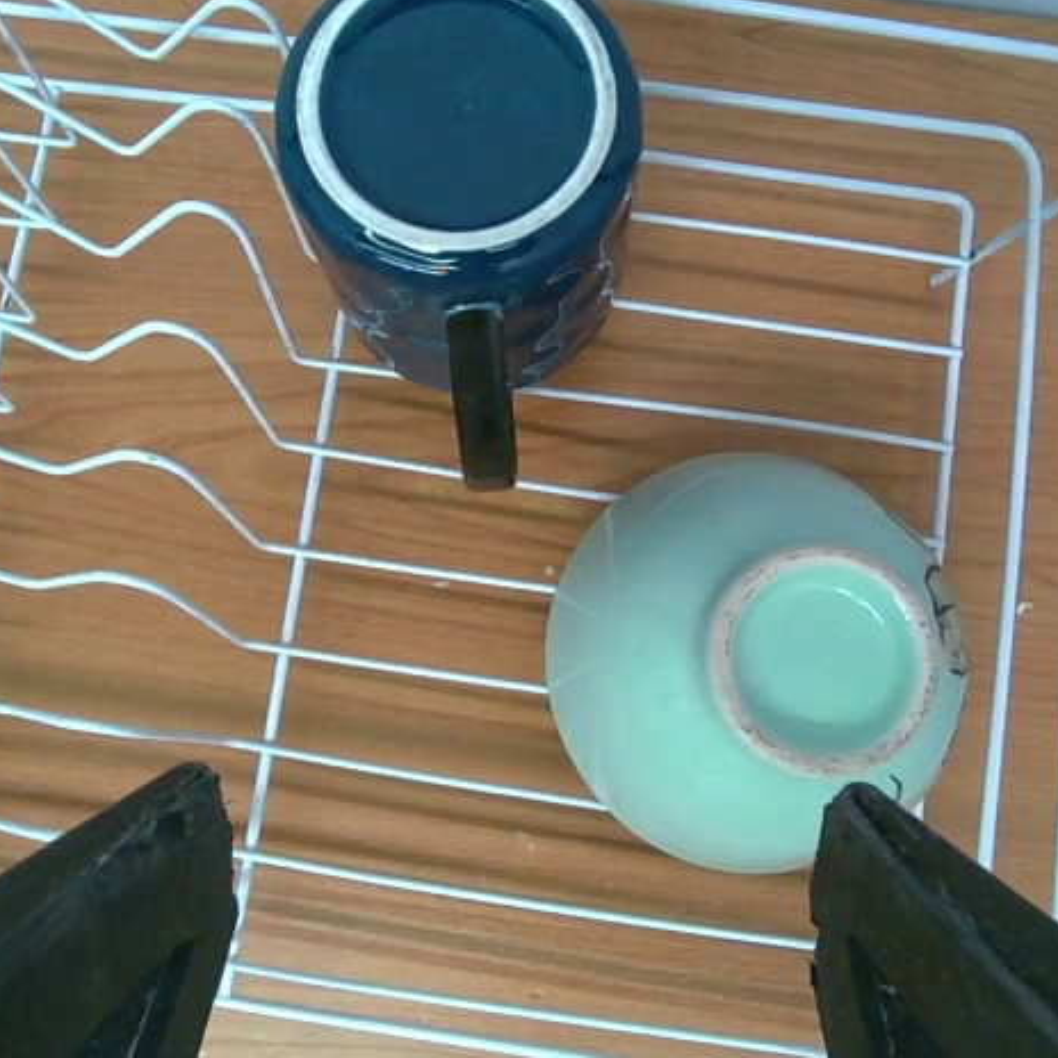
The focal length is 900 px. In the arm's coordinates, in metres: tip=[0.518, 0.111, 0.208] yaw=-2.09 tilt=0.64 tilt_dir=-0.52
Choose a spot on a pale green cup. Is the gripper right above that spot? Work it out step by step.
Pale green cup: pixel (758, 653)
Where the gripper would land: (542, 703)
Gap right in the image: about 0.051 m
Gap up in the image: about 0.016 m
Image right, in the arm's axes = (cos(yaw), sin(yaw)) = (cos(-2.09), sin(-2.09)) = (-0.496, -0.868)
Image up, in the arm's axes = (-sin(yaw), cos(yaw)) = (0.868, -0.496)
Move = gap right * image right + gap up * image up = 0.051 * (-0.496, -0.868) + 0.016 * (0.868, -0.496) = (-0.011, -0.052) m
Target = tip + move = (0.518, 0.111) + (-0.011, -0.052) = (0.507, 0.059) m
Distance to move = sqrt((-0.011)^2 + (-0.052)^2) = 0.053 m
Lined up (within 0.02 m)? 0.053 >= 0.02, so no
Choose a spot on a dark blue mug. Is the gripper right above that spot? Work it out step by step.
Dark blue mug: pixel (459, 112)
Where the gripper would land: (542, 703)
Gap right in the image: about -0.016 m
Gap up in the image: about 0.135 m
Image right, in the arm's axes = (cos(yaw), sin(yaw)) = (cos(-2.09), sin(-2.09)) = (-0.496, -0.868)
Image up, in the arm's axes = (-sin(yaw), cos(yaw)) = (0.868, -0.496)
Move = gap right * image right + gap up * image up = -0.016 * (-0.496, -0.868) + 0.135 * (0.868, -0.496) = (0.125, -0.053) m
Target = tip + move = (0.518, 0.111) + (0.125, -0.053) = (0.643, 0.058) m
Distance to move = sqrt(0.125^2 + (-0.053)^2) = 0.136 m
Lined up (within 0.02 m)? 0.136 >= 0.02, so no
